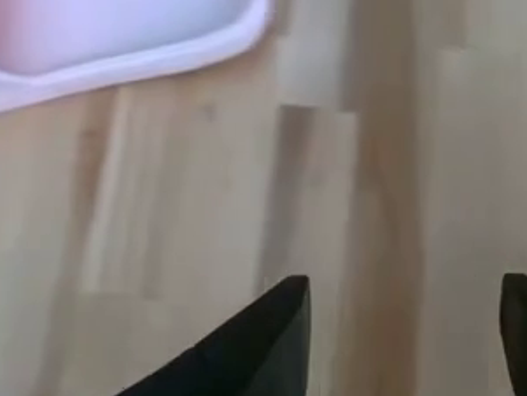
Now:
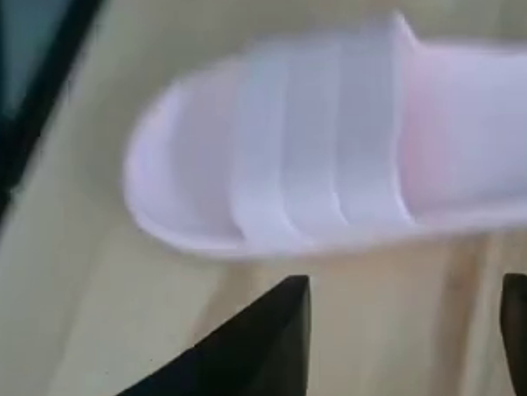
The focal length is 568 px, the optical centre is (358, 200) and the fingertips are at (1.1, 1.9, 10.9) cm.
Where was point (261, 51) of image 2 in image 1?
out of view
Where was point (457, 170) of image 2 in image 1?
[68, 31]
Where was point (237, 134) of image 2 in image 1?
out of view
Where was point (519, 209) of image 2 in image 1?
[126, 61]
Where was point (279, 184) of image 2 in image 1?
out of view
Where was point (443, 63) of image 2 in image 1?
out of view
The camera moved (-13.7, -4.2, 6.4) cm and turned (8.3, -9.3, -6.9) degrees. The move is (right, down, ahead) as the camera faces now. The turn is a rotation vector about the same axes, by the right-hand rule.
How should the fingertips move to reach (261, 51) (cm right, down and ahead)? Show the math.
In image 1: out of view, so can't triangulate
Depth by eye: about 25.2 cm
Right of the camera = (x - centre x) * depth / focal length = (261 - 358) * 25.2 / 568 = -4.3 cm
Down from the camera = (y - centre y) * depth / focal length = (51 - 200) * 25.2 / 568 = -6.6 cm
Offset = (right, down, depth) - fingertips = (-4.3, -6.6, 25.2) - (1.1, 1.9, 10.9) = (-5.4, -8.5, 14.3) cm
Between the fingers? no
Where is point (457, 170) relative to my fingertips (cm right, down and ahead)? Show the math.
In image 1: (68, 31)
Lens distortion: small
With the camera's turn undone = (68, 31) rotated by (-8.3, 9.3, 6.9) degrees = (199, 100)
Disparity in x = 199 - 457 = -258 px
Pixels from centre = 199 - 358 = -159 px
Depth = (focal length * move right - pixels from centre * move ahead) / disparity = (568 * (-13.7) - (-159) * 6.4) / (-258) = (-7781.6 - (-1017.6)) / (-258) = -6764 / (-258) = 26.2 cm
Right of the camera = (x - centre x) * depth / focal length = (457 - 358) * 26.2 / 568 = 4.6 cm
Down from the camera = (y - centre y) * depth / focal length = (170 - 200) * 26.2 / 568 = -1.4 cm
Offset = (right, down, depth) - fingertips = (4.6, -1.4, 26.2) - (1.1, 1.9, 10.9) = (3.5, -3.3, 15.3) cm
Between the fingers? no
